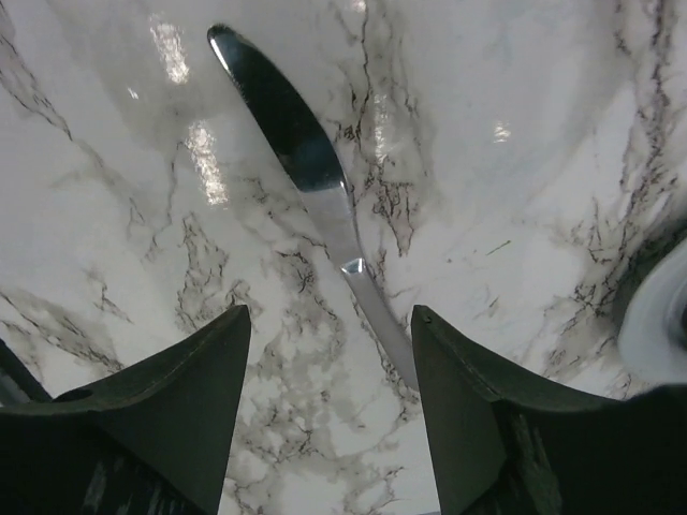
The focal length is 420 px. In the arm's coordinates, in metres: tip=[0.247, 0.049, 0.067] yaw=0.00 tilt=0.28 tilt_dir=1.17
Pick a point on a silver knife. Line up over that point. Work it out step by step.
Silver knife: pixel (302, 145)
Where the gripper would land: (318, 233)
Offset right in the image ≈ -0.004 m
Offset up in the image ≈ 0.043 m
Image right, in the arm's axes = (cos(yaw), sin(yaw)) = (cos(0.00), sin(0.00)) = (1.000, 0.000)
Image up, in the arm's axes = (-sin(yaw), cos(yaw)) = (0.000, 1.000)
Move = offset right × image right + offset up × image up = -0.004 × (1.000, 0.000) + 0.043 × (0.000, 1.000) = (-0.004, 0.043) m
Goal = tip + move = (0.247, 0.049) + (-0.004, 0.043) = (0.243, 0.092) m
Length of the move = √((-0.004)² + 0.043²) = 0.043 m
Already lined up (within 0.02 m)? 0.043 ≥ 0.02, so no
